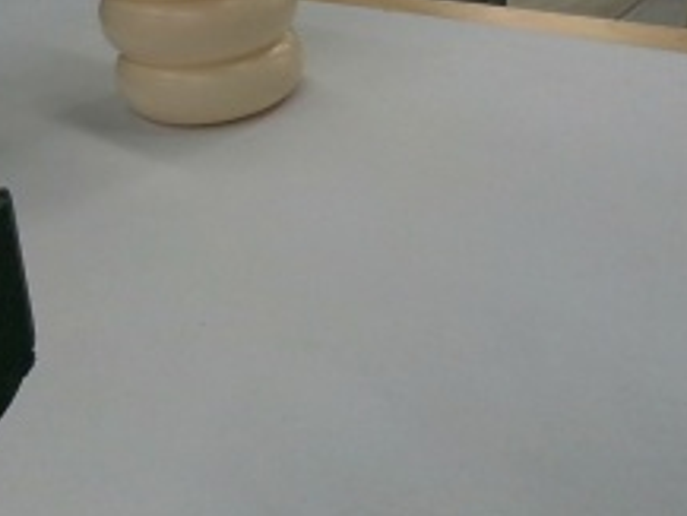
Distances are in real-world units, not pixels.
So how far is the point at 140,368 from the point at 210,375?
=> 23 millimetres
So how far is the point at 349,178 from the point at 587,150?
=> 105 millimetres
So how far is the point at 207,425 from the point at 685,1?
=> 2914 millimetres
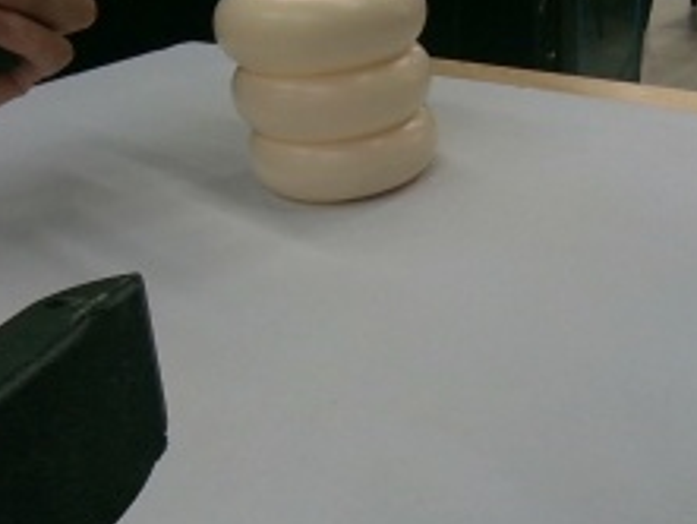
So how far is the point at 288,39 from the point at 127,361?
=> 253 millimetres
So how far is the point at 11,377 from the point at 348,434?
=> 154 millimetres
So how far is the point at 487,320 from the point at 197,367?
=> 107 millimetres
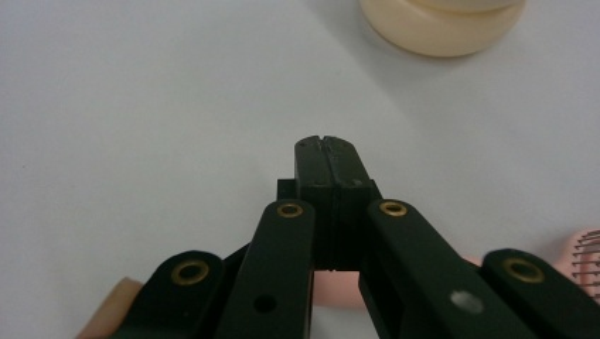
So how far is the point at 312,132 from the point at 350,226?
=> 96 millimetres
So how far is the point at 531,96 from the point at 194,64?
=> 209 millimetres
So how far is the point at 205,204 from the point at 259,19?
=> 133 millimetres
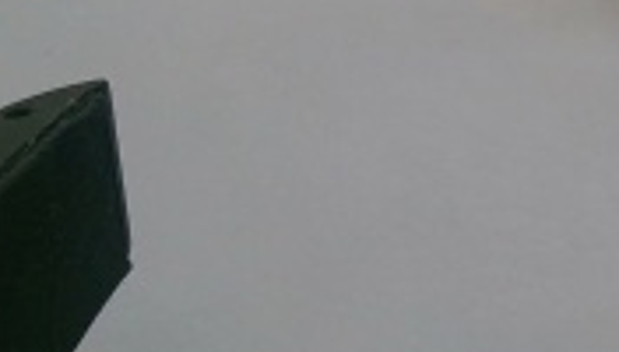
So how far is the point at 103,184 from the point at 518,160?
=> 182 millimetres
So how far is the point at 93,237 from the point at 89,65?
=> 235 millimetres
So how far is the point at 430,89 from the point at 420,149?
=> 42 millimetres
